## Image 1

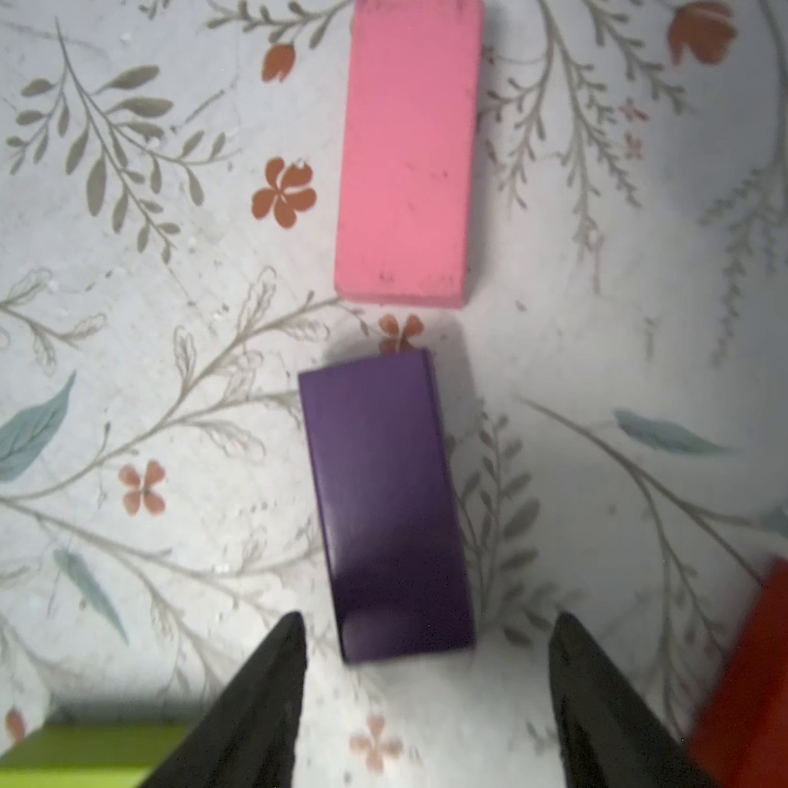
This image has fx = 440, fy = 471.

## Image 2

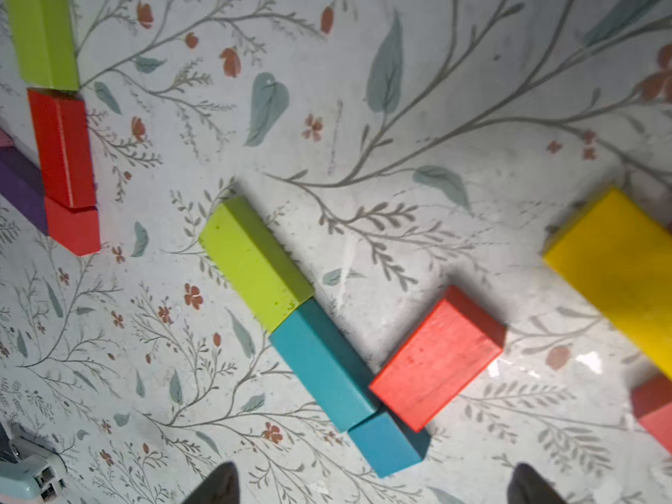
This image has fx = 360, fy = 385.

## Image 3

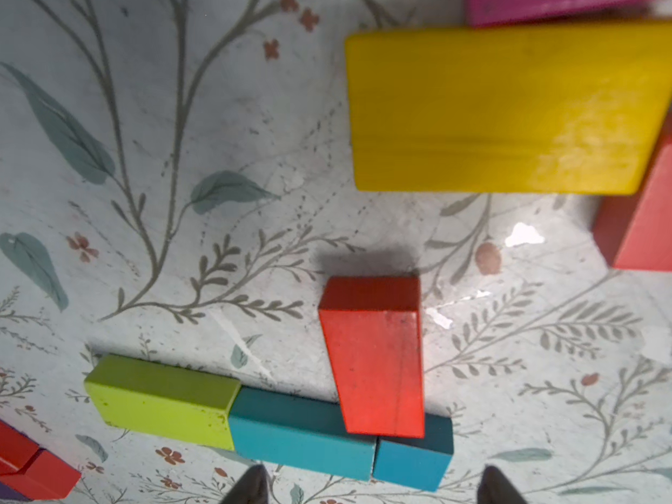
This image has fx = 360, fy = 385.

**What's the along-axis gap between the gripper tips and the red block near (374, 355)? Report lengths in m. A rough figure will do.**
0.03 meters.

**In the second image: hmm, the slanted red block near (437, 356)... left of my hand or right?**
Right.

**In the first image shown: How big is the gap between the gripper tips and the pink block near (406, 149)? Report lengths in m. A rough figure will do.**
0.10 meters.

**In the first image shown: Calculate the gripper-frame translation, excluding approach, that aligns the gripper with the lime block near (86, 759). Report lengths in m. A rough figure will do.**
Left by 0.08 meters; down by 0.03 meters.

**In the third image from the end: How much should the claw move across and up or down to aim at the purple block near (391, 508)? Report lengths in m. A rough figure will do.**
Left by 0.01 meters; up by 0.03 meters.

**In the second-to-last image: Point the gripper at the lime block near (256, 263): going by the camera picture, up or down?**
Up.

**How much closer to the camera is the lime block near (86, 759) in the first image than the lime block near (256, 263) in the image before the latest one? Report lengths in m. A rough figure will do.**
0.07 meters.

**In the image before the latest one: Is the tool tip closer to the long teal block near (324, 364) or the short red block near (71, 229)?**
The long teal block.

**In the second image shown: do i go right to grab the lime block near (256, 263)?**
No.

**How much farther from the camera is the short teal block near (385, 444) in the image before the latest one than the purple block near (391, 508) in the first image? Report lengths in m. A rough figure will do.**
0.09 meters.

